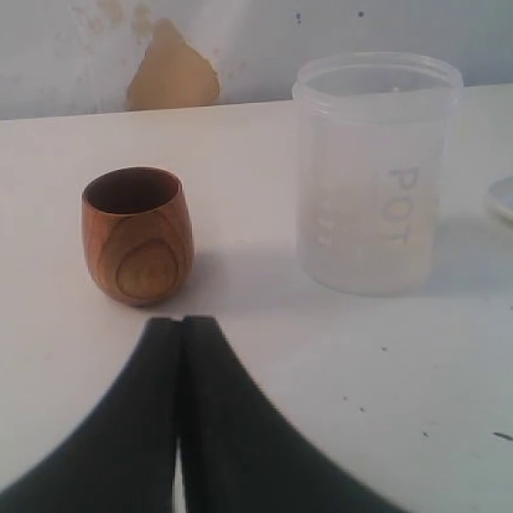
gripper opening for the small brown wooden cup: 7 cm
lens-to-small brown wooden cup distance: 37 cm
